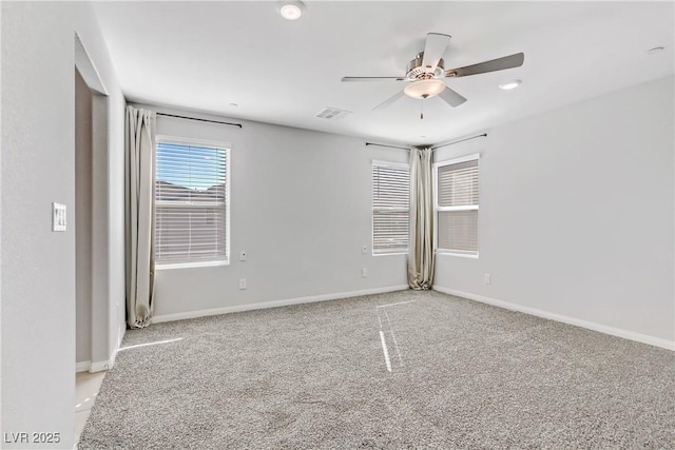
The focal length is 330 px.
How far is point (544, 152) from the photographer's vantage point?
3973 millimetres

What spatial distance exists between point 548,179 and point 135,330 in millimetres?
4949

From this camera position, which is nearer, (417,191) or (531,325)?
(531,325)

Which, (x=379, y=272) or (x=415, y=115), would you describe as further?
(x=379, y=272)

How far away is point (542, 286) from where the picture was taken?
4.01 meters

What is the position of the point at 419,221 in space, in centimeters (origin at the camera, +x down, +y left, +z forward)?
(-5, -136, 550)

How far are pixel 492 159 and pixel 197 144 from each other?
12.7 feet

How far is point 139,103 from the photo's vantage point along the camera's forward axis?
12.1 ft

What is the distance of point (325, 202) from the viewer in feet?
15.9

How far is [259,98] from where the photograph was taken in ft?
11.5

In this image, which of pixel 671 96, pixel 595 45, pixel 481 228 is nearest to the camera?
pixel 595 45

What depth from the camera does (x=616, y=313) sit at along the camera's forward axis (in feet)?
11.1

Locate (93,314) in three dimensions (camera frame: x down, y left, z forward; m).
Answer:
(0.69, 1.87, 2.54)

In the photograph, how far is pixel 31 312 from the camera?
1.15 meters

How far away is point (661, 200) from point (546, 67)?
5.49ft

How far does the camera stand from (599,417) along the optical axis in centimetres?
194

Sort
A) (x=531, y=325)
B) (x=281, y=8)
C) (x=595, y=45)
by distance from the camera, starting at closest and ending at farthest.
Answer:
(x=281, y=8) → (x=595, y=45) → (x=531, y=325)

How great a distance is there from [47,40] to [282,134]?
129 inches

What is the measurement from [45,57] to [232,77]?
1.89m

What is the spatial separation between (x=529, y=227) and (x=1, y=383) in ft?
15.3

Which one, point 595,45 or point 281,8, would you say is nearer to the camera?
point 281,8

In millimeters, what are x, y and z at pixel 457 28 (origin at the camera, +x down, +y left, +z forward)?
(-1335, -815, 2254)

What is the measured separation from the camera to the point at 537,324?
3.71 meters
